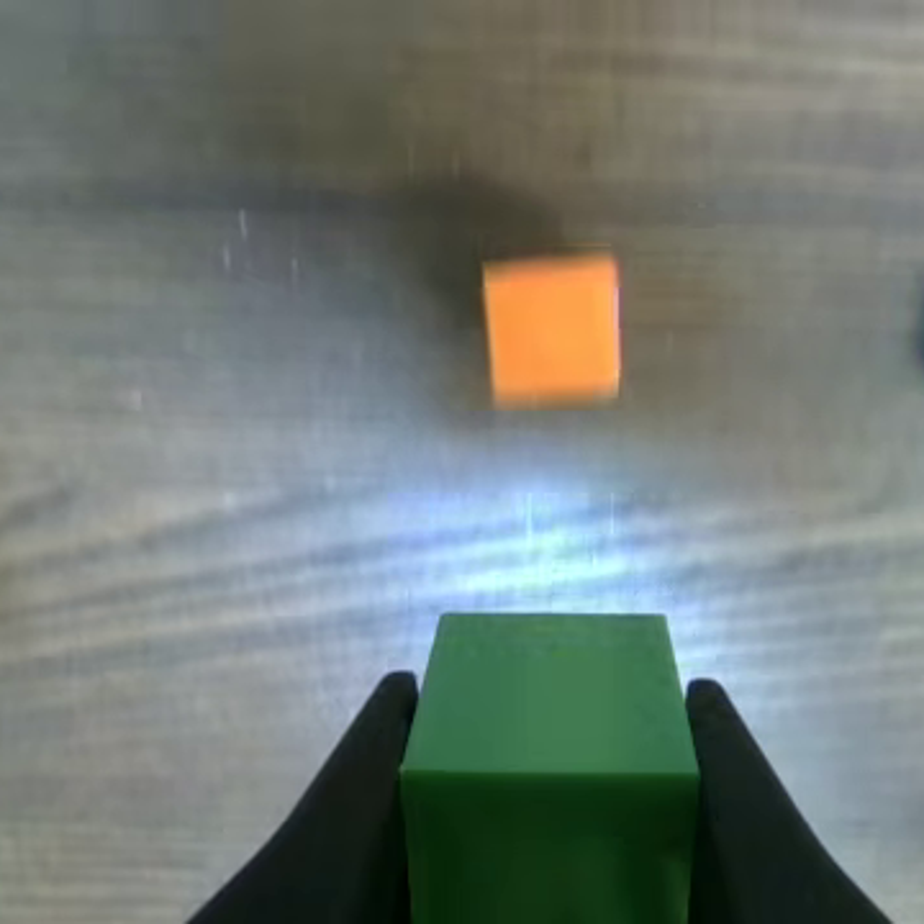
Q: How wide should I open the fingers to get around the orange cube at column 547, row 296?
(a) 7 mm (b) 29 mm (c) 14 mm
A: b
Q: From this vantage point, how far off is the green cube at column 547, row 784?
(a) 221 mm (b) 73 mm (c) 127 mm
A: b
